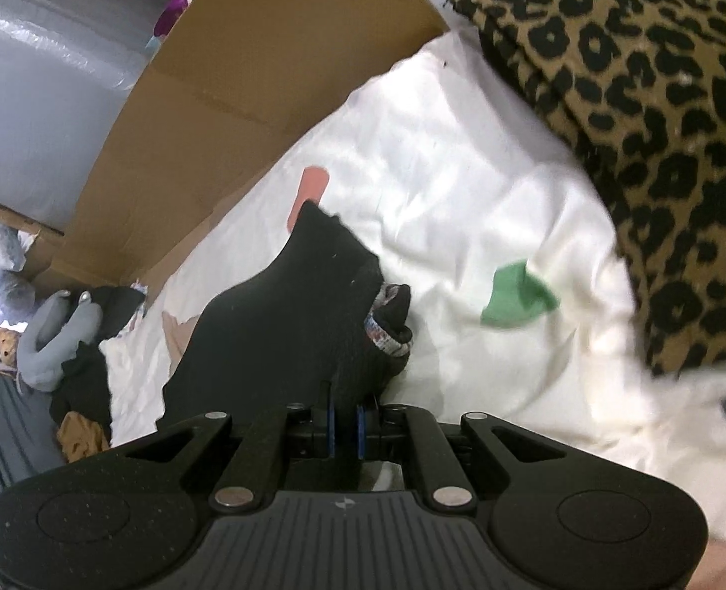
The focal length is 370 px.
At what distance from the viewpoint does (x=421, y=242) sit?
0.241 metres

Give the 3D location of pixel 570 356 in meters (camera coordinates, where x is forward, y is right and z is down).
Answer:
(0.146, 0.093, 0.027)

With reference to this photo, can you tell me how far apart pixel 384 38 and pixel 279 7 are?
111 millimetres

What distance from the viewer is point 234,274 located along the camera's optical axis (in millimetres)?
407

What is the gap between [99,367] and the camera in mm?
561

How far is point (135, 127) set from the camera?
0.389 meters

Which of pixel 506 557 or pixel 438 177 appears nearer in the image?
pixel 506 557

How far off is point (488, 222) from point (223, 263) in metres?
0.336

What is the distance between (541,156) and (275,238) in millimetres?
267

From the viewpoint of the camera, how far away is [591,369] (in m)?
0.145

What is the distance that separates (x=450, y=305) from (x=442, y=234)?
49 millimetres

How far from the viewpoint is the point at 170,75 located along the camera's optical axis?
0.304m

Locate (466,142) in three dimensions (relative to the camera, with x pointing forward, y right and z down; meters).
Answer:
(0.238, 0.073, -0.106)

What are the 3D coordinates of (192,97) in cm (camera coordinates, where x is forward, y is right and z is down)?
(36.6, -20.0, -23.8)

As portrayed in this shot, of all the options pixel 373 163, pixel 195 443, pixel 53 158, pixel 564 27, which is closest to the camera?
pixel 195 443

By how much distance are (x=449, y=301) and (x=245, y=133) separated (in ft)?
1.189

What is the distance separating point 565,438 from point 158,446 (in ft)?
0.504

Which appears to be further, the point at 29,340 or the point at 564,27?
the point at 29,340

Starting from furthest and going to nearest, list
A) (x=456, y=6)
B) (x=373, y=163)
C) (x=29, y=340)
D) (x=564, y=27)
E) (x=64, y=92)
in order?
(x=29, y=340) → (x=64, y=92) → (x=373, y=163) → (x=456, y=6) → (x=564, y=27)

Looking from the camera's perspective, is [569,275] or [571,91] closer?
[571,91]

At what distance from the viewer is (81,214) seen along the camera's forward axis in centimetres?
53.0

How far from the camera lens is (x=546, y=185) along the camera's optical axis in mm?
175

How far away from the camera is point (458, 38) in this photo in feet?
0.867
